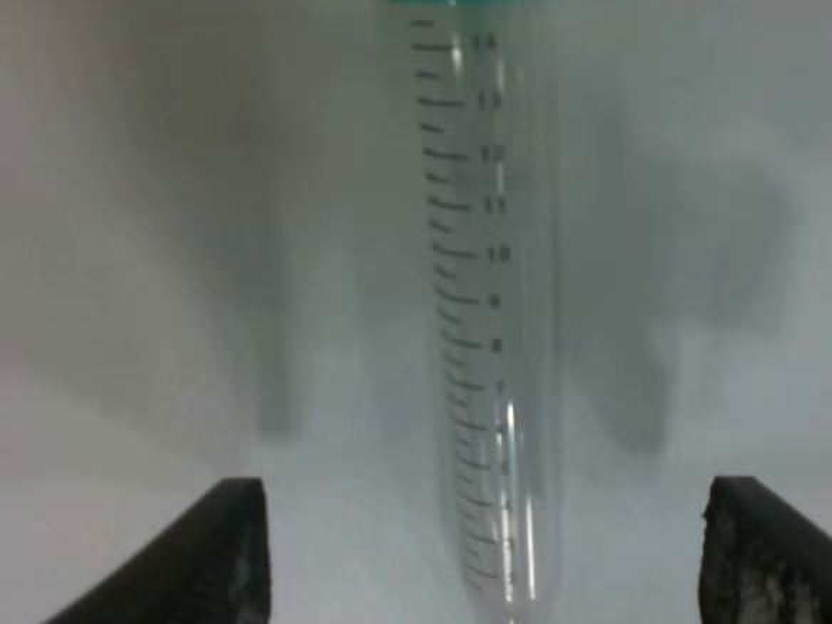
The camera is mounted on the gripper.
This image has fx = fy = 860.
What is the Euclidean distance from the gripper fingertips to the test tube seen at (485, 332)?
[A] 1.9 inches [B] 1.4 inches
B
